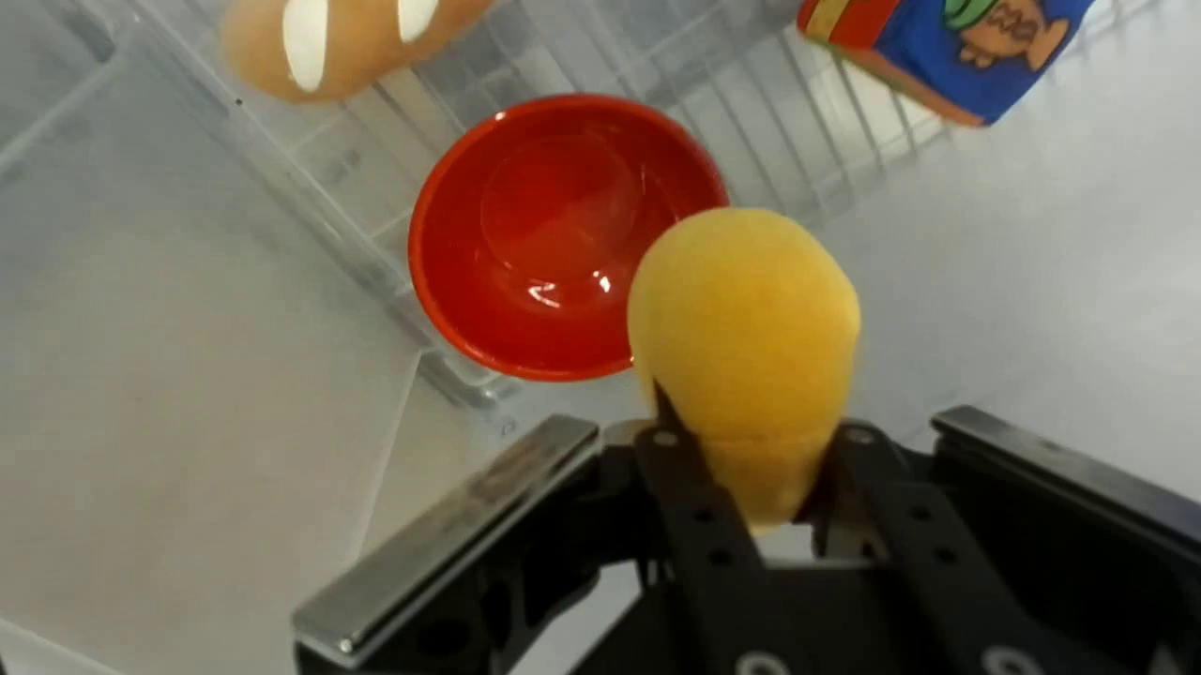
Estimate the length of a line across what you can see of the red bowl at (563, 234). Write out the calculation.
Actual size ≈ 15.2 cm
Edges: (475, 361), (631, 101)
Apparent size = √((631 − 475)² + (361 − 101)²) = 303 px
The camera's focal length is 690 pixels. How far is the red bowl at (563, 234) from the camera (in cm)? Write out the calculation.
Distance from the camera = focal length × actual size / apparent size = 690 × 15.2 / 303 = 34.6 cm
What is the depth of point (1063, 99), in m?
0.389
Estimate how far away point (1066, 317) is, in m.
0.469
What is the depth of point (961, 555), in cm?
9.0
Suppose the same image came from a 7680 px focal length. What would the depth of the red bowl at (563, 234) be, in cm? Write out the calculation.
Distance from the camera = focal length × actual size / apparent size = 7680 × 15.2 / 303 = 385.3 cm
